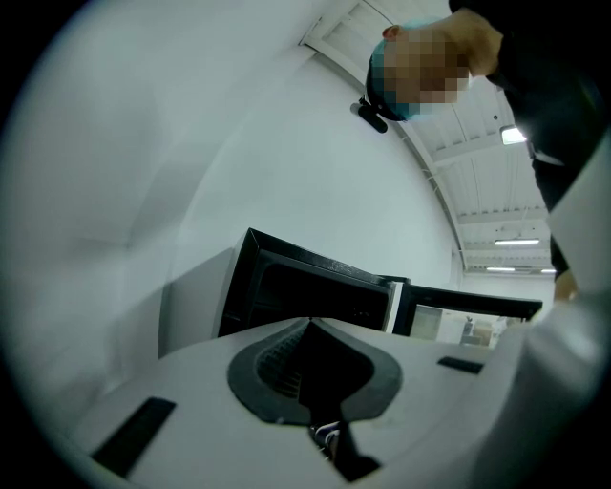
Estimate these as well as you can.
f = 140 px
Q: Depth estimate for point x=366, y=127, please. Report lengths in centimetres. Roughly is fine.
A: 98
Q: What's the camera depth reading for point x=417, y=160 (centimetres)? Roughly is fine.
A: 169
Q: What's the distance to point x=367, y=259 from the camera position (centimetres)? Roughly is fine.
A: 80
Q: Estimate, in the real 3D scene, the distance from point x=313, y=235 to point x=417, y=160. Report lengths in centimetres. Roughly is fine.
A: 234
